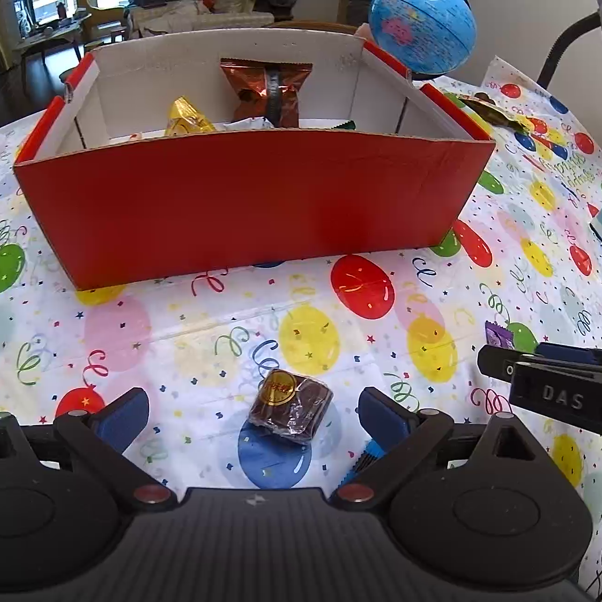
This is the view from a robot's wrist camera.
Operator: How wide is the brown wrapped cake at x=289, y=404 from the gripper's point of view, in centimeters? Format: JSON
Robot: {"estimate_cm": 3.5}
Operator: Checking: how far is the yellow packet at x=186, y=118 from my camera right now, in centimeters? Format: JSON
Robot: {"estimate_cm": 27.5}
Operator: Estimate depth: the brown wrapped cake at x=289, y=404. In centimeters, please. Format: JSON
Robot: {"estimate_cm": 16.1}
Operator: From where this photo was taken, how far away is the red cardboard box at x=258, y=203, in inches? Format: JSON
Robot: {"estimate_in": 7.2}
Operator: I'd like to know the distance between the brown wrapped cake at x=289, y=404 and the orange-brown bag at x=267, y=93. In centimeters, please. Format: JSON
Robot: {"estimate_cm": 26.4}
